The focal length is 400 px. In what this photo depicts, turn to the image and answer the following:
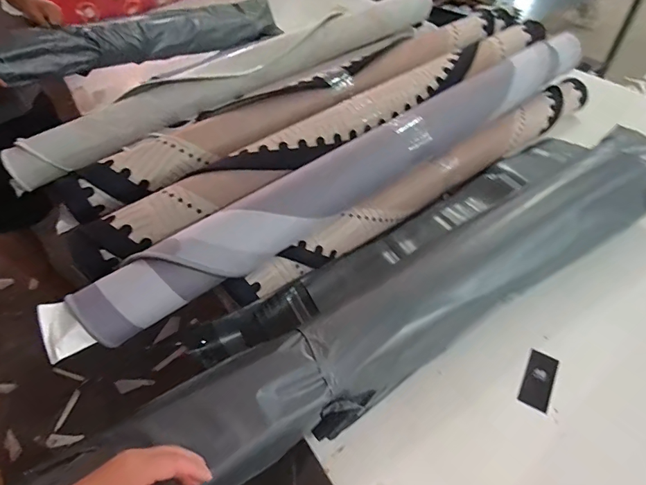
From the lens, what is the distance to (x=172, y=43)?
1.27m

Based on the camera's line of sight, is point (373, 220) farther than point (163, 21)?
No

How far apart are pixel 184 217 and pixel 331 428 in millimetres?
405

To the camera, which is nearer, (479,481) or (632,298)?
(479,481)

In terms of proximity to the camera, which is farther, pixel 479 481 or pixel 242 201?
pixel 242 201

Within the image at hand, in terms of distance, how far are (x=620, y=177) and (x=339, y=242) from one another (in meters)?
0.48

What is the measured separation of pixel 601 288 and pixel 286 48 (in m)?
0.87

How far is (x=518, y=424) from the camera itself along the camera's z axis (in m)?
0.53

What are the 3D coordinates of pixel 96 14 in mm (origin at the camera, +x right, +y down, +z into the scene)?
(-919, -925, 1615)

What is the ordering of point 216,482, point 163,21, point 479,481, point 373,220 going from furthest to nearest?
point 163,21 → point 373,220 → point 479,481 → point 216,482

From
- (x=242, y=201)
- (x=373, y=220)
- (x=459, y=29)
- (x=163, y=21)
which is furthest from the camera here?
(x=163, y=21)

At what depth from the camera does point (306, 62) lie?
1.04m

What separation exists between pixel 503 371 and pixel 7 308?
6.883 ft

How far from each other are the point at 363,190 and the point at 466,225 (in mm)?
181

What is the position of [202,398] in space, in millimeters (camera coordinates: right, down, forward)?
(-143, 185, 471)

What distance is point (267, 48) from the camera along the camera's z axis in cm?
102.0

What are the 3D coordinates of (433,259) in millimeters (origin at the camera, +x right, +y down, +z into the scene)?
(165, 25, 593)

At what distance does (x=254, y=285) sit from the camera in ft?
2.09

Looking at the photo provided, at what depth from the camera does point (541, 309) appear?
0.64 m

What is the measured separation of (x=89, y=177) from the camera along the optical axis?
723 mm

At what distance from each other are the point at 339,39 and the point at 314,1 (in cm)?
101.4

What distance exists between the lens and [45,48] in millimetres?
1060

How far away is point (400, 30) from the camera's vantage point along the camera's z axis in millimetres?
1210
